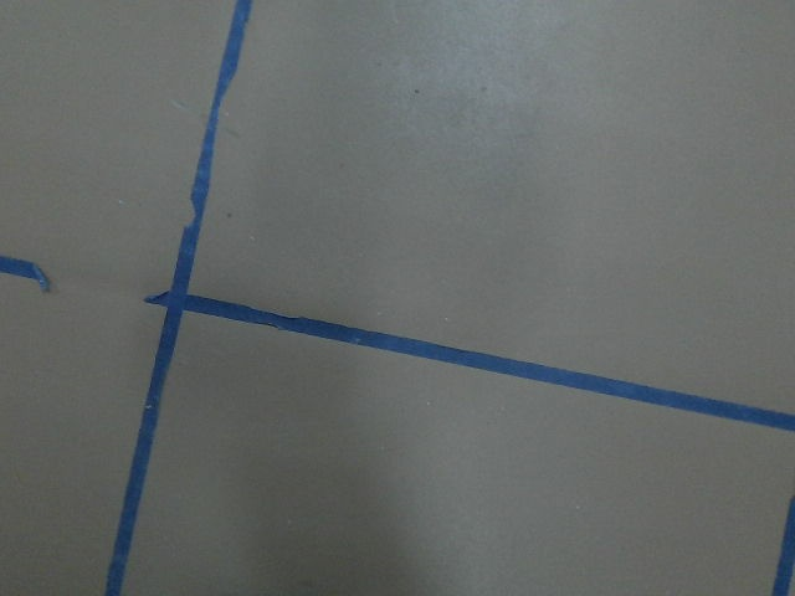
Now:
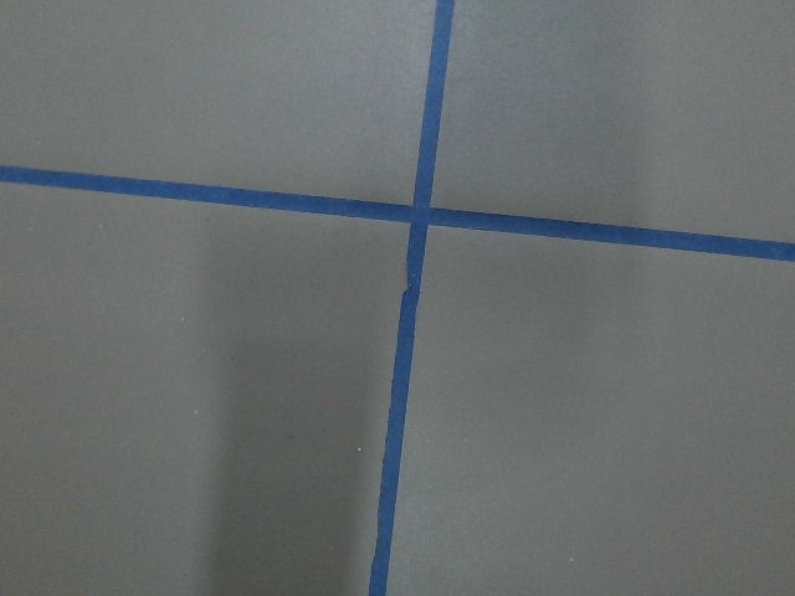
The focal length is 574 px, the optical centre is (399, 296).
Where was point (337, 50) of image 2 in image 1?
[749, 264]
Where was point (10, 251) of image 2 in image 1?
[406, 425]
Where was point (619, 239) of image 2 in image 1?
out of view
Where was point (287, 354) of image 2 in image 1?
[676, 550]
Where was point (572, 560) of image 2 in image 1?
out of view
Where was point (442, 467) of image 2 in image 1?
out of view
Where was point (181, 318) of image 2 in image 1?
[577, 508]
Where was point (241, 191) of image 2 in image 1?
[646, 389]
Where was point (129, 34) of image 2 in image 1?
[548, 222]
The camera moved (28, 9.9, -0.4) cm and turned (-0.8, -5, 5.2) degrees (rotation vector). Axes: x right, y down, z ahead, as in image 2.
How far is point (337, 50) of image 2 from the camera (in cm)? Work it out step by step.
In image 1: (749, 264)
Lens distortion: small
Corrected for the turn = (749, 264) rotated by (0.8, 5, -5.2) degrees = (817, 218)
Parallax in x = 817 - 337 = 480 px
Pixels from centre = 817 - 399 = 418 px
Depth = (focal length × move right - pixels from centre × move ahead) / parallax = (574 × 28 - 418 × (-0.4)) / 480 = (16072 - (-167.2)) / 480 = 16239.2 / 480 = 33.8 cm
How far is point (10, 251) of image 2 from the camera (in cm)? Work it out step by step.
In image 1: (406, 425)
Lens distortion: small
Corrected for the turn = (406, 425) rotated by (0.8, 5, -5.2) degrees = (467, 414)
Parallax in x = 467 - 10 = 457 px
Pixels from centre = 467 - 399 = 68 px
Depth = (focal length × move right - pixels from centre × move ahead) / parallax = (574 × 28 - 68 × (-0.4)) / 457 = (16072 - (-27.2)) / 457 = 16099.2 / 457 = 35.2 cm
